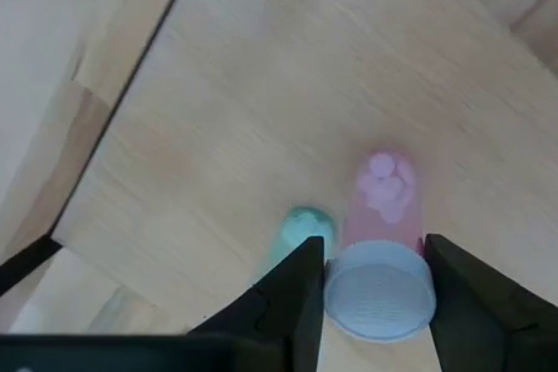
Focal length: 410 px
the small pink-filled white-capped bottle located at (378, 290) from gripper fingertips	2.1 cm.
